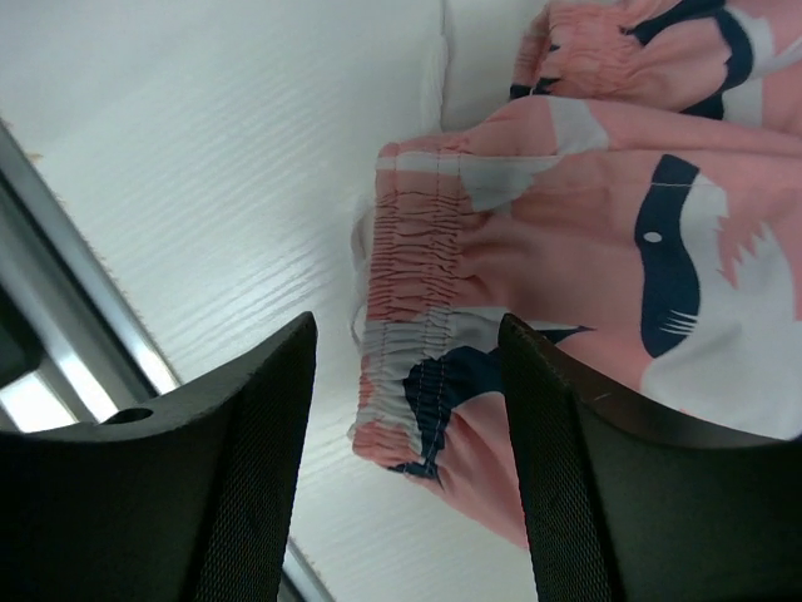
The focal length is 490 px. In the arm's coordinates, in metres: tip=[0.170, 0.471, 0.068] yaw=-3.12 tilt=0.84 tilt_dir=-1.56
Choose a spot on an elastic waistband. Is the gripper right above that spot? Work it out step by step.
Elastic waistband: pixel (426, 314)
Where the gripper would land: (393, 340)
Gap right in the picture ≈ 0.012 m
Gap up in the picture ≈ 0.010 m
Picture right, in the arm's axes = (cos(yaw), sin(yaw)) = (cos(-3.12), sin(-3.12)) = (-1.000, -0.022)
Picture up, in the arm's axes = (-sin(yaw), cos(yaw)) = (0.022, -1.000)
Move = gap right × picture right + gap up × picture up = 0.012 × (-1.000, -0.022) + 0.010 × (0.022, -1.000) = (-0.012, -0.010) m
Target = tip + move = (0.170, 0.471) + (-0.012, -0.010) = (0.158, 0.461) m
Distance to move = √((-0.012)² + (-0.010)²) = 0.016 m
Lined up (within 0.02 m)? 0.016 < 0.02, so yes
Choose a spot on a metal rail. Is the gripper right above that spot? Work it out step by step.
Metal rail: pixel (52, 314)
Where the gripper would land: (393, 340)
Gap right in the picture ≈ -0.147 m
Gap up in the picture ≈ 0.009 m
Picture right, in the arm's axes = (cos(yaw), sin(yaw)) = (cos(-3.12), sin(-3.12)) = (-1.000, -0.022)
Picture up, in the arm's axes = (-sin(yaw), cos(yaw)) = (0.022, -1.000)
Move = gap right × picture right + gap up × picture up = -0.147 × (-1.000, -0.022) + 0.009 × (0.022, -1.000) = (0.147, -0.006) m
Target = tip + move = (0.170, 0.471) + (0.147, -0.006) = (0.317, 0.465) m
Distance to move = √(0.147² + (-0.006)²) = 0.147 m
Lined up (within 0.02 m)? 0.147 ≥ 0.02, so no
